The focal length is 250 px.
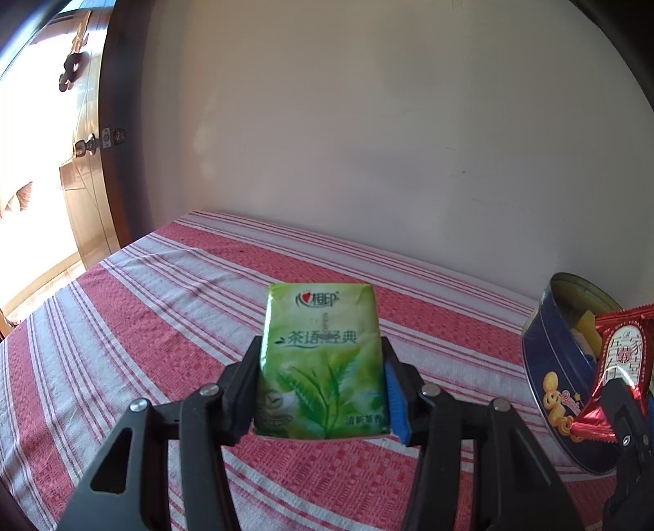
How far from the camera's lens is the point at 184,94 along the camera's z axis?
366mm

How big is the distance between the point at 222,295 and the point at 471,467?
27.0 centimetres

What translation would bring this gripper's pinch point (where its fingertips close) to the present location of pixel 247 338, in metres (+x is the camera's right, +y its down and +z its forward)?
(-0.062, 0.016, 0.072)

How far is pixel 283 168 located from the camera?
36.9cm

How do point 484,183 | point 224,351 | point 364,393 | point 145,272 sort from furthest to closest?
point 145,272 → point 484,183 → point 224,351 → point 364,393

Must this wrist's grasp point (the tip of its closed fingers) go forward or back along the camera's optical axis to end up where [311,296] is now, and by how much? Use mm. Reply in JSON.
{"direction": "back", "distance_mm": 19}

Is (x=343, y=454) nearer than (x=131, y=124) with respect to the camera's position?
Yes

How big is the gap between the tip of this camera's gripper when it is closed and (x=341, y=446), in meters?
0.071

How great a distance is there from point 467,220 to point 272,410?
322mm

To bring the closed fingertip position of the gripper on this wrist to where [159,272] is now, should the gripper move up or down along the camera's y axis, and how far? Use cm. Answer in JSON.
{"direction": "up", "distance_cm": 4.4}

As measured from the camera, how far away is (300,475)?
0.371ft

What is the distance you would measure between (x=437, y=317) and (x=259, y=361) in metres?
0.203

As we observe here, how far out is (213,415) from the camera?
2.58 inches

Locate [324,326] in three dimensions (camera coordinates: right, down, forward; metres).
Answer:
(0.002, 0.020, 0.103)

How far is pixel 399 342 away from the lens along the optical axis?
20.9 centimetres

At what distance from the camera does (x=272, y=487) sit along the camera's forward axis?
0.344ft

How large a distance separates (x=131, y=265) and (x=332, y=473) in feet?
1.152

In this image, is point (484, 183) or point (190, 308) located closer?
point (190, 308)

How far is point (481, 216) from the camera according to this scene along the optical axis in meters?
0.275

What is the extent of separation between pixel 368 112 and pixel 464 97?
0.132 metres

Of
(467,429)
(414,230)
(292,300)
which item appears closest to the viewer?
(467,429)

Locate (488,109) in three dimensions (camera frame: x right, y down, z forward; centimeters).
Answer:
(20.6, -20.9, 20.1)

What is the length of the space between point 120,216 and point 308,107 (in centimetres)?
56.6

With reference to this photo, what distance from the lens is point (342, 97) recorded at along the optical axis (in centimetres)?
27.5

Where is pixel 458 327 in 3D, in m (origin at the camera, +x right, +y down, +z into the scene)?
(0.141, 0.049, 0.226)

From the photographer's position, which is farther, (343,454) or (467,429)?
(343,454)

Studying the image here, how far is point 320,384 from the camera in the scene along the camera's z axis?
89 mm
